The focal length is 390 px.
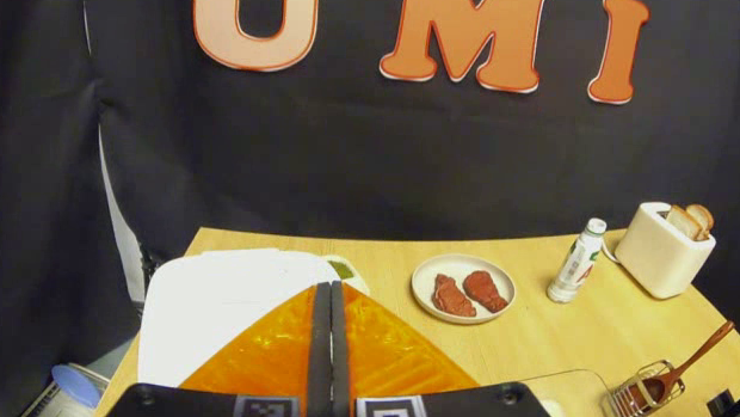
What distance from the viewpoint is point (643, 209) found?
73.6cm

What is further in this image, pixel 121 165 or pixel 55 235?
pixel 121 165

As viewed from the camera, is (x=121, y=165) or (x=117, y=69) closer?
(x=117, y=69)

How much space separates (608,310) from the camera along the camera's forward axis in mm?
628

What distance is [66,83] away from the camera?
0.633m

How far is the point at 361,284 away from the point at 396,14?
61.5 cm

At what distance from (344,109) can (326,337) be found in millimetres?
748

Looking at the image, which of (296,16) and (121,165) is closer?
(296,16)

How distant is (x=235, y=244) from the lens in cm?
80.4

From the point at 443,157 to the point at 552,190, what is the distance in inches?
13.16

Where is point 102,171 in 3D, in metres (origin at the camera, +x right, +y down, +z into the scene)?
(-0.726, -0.077, 0.856)

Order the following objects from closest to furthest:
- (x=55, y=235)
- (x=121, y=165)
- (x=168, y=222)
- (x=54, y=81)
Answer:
1. (x=54, y=81)
2. (x=55, y=235)
3. (x=121, y=165)
4. (x=168, y=222)

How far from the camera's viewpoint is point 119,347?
1.053 metres

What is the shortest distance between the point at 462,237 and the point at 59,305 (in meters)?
1.096

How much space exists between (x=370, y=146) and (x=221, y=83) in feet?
1.251

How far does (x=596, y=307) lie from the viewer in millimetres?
640

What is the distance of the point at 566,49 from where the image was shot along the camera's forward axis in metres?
0.734

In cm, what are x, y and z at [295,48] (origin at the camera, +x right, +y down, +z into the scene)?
(-15.5, -38.0, 72.7)

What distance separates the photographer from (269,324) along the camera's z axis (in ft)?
0.415

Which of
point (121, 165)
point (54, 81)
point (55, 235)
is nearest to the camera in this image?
point (54, 81)

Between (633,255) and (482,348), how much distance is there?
1.477 ft

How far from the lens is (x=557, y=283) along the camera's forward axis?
2.228ft

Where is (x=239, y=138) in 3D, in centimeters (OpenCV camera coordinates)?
(-30.8, -18.2, 84.7)
